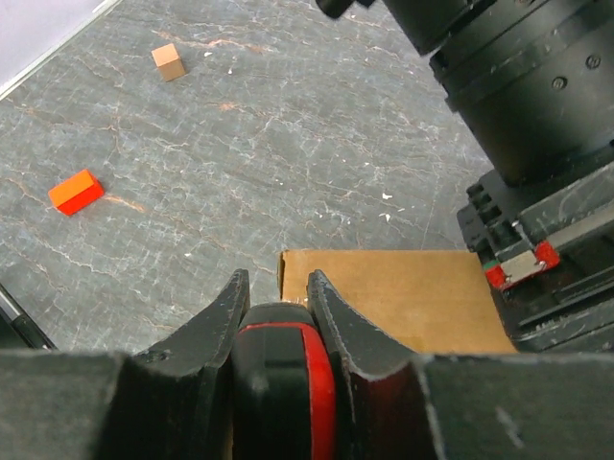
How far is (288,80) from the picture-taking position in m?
0.535

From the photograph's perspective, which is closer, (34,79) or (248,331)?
(248,331)

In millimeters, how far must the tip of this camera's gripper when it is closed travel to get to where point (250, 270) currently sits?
297

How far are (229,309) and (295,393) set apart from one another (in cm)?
3.4

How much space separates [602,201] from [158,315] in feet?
1.314

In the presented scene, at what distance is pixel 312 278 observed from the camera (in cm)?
13.6

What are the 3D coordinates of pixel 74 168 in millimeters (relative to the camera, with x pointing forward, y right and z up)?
(499, -290, 77)

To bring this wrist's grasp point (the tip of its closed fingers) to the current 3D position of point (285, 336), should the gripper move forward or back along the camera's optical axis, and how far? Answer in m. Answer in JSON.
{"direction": "back", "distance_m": 0.059}

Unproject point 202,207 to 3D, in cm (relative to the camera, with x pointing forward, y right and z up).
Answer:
(47.1, -12.0, 2.6)

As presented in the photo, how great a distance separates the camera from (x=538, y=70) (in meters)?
0.120

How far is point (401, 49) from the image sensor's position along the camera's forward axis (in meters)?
0.545

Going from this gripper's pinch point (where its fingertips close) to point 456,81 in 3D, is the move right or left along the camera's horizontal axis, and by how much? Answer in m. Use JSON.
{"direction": "right", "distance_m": 0.058}

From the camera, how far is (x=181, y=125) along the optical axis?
516mm

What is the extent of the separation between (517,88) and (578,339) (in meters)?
0.072

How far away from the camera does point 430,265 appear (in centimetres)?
23.9

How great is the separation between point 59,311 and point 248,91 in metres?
0.343

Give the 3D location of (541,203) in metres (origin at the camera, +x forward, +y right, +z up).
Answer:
(0.121, 0.067, 0.007)

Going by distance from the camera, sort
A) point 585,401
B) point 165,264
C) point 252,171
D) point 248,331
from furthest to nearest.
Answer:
point 252,171, point 165,264, point 248,331, point 585,401

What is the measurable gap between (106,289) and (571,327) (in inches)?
17.38

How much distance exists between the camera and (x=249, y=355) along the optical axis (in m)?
0.084

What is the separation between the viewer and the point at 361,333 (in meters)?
0.090

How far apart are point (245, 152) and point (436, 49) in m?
0.376

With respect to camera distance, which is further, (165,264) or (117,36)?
(117,36)

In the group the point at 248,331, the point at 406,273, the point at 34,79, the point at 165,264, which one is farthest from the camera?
the point at 34,79

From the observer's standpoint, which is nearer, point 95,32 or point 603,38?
point 603,38

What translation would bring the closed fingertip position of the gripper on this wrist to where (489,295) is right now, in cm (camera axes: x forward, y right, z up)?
(8.0, 10.8, -1.8)

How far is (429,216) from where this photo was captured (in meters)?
0.455
